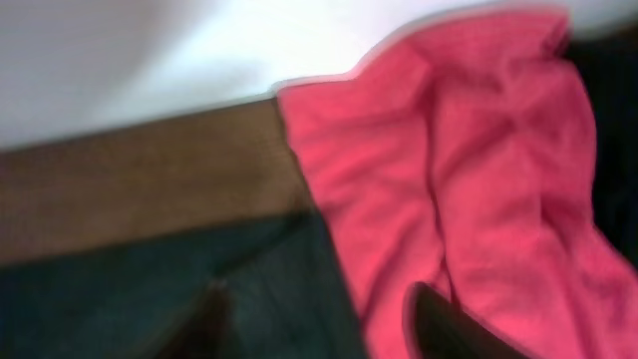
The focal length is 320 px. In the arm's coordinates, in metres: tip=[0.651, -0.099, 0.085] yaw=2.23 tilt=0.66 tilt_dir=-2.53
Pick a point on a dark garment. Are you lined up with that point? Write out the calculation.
Dark garment: pixel (605, 59)
Where the gripper would land if lowered straight down: (310, 279)
Gap right in the image ≈ 0.171 m
Gap up in the image ≈ 0.126 m
Image right, in the arm's axes = (cos(yaw), sin(yaw)) = (cos(2.23), sin(2.23)) = (-0.612, 0.790)
Image up, in the arm's axes = (-sin(yaw), cos(yaw)) = (-0.790, -0.612)
Move = gap right · image right + gap up · image up = 0.171 · (-0.612, 0.790) + 0.126 · (-0.790, -0.612) = (-0.204, 0.058) m
New position = tip + move = (0.651, -0.099) + (-0.204, 0.058) = (0.447, -0.041) m
Length of the move = √((-0.204)² + 0.058²) = 0.212 m
Lined up (within 0.02 m)? 0.212 ≥ 0.02, so no
